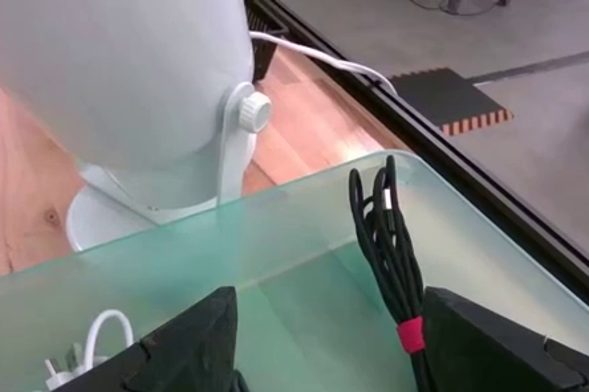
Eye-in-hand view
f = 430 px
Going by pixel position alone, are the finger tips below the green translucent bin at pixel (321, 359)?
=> No.
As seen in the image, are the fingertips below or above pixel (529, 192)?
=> Below.
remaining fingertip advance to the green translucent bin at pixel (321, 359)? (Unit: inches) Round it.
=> About 4 inches.
